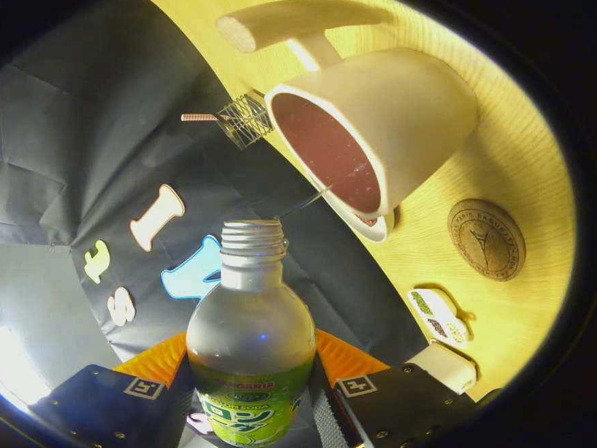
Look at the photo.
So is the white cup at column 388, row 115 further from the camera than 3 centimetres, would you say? Yes
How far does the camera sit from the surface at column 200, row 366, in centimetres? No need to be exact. ~7 centimetres
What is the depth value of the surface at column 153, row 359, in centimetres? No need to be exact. ~7 centimetres
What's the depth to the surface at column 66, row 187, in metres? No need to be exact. ~0.55 metres
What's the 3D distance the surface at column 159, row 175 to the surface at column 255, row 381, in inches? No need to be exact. ~36 inches
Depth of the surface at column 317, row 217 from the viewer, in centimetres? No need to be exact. ~62 centimetres
